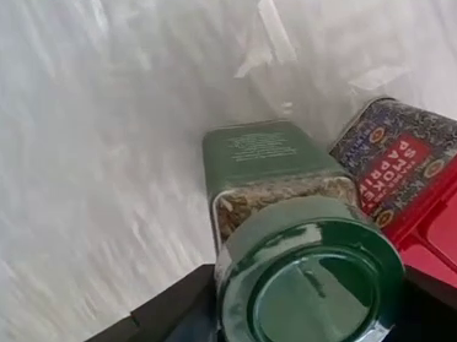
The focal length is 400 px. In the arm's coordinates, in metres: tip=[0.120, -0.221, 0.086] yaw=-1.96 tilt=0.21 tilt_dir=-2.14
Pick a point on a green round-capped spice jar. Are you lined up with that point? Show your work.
Green round-capped spice jar: at (308, 267)
Going straight down, the gripper lands at: (306, 282)
Offset right in the picture ~ -0.005 m
Offset up in the picture ~ 0.014 m
Picture right, in the arm's axes = (cos(yaw), sin(yaw)) = (cos(-1.96), sin(-1.96)) = (-0.379, -0.925)
Picture up, in the arm's axes = (-sin(yaw), cos(yaw)) = (0.925, -0.379)
Move = offset right * picture right + offset up * picture up = -0.005 * (-0.379, -0.925) + 0.014 * (0.925, -0.379) = (0.015, -0.001) m
New position = tip + move = (0.120, -0.221) + (0.015, -0.001) = (0.135, -0.222) m
Length of the move = sqrt(0.015**2 + (-0.001)**2) = 0.015 m
Lined up (within 0.02 m)? 0.015 < 0.02, so yes
